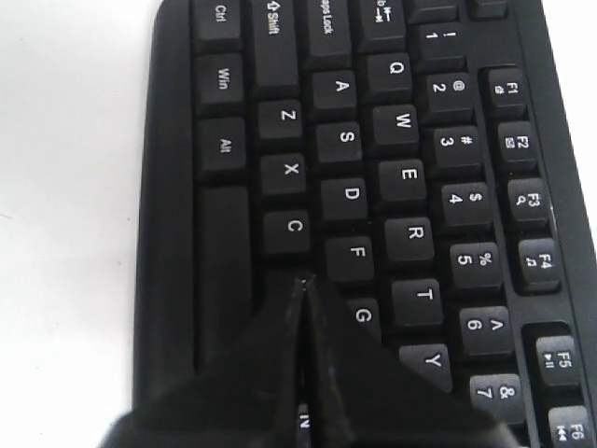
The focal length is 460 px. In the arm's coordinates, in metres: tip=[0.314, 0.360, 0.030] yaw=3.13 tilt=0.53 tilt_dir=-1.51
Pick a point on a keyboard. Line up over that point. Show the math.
Keyboard: pixel (376, 147)
Where the gripper would land: (303, 329)
Error right in the image ≈ 0.022 m
Error up in the image ≈ 0.057 m
Image right, in the arm's axes = (cos(yaw), sin(yaw)) = (cos(3.13), sin(3.13)) = (-1.000, 0.012)
Image up, in the arm's axes = (-sin(yaw), cos(yaw)) = (-0.012, -1.000)
Move = error right · image right + error up · image up = 0.022 · (-1.000, 0.012) + 0.057 · (-0.012, -1.000) = (-0.023, -0.057) m
Target = tip + move = (0.314, 0.360) + (-0.023, -0.057) = (0.291, 0.303) m
Length of the move = √((-0.023)² + (-0.057)²) = 0.061 m
Lined up before the move (within 0.02 m)? 0.061 ≥ 0.02, so no
